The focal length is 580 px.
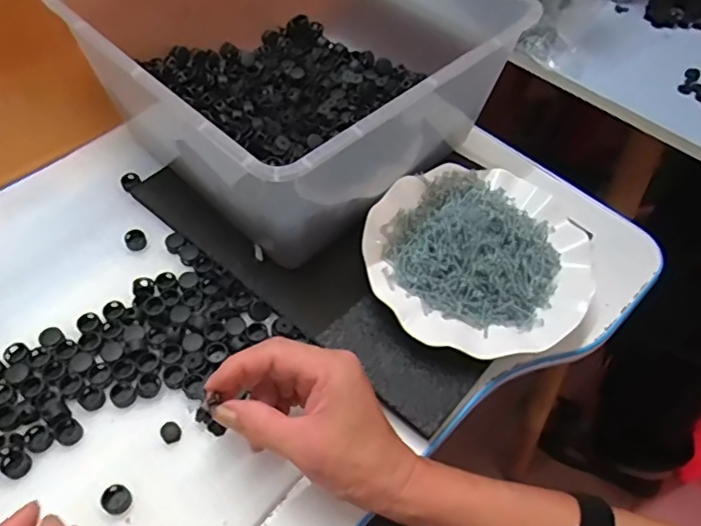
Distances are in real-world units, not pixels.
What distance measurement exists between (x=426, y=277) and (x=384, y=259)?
3.7 cm

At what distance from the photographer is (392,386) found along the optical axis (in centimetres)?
43.0

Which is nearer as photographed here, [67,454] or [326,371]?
[326,371]

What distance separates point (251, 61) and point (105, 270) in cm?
27.6

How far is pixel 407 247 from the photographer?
1.539 ft

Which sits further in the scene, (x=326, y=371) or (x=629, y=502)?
(x=629, y=502)

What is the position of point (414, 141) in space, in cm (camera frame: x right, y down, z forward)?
(5.8, -10.8, 52.1)

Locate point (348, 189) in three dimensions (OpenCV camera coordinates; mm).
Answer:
(-2, -62, 491)

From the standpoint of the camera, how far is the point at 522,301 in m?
0.450

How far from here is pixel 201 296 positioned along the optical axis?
470 millimetres

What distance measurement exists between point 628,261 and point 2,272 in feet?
1.854

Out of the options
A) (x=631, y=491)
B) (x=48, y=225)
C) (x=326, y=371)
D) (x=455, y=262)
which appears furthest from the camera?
(x=631, y=491)

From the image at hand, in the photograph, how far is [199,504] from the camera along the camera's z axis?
1.261 ft

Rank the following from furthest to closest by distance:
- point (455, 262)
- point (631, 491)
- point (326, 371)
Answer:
point (631, 491)
point (455, 262)
point (326, 371)

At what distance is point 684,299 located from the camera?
0.671 metres

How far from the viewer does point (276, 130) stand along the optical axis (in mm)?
533

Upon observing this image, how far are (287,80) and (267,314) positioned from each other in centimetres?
27.6

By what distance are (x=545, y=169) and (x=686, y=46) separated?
0.209m

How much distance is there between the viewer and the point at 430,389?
42.9 cm

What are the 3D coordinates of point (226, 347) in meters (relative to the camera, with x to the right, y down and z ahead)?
(-0.092, 0.063, 0.433)

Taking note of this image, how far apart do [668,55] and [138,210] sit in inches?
21.76

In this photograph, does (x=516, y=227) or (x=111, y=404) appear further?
(x=516, y=227)

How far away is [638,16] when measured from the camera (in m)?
0.650
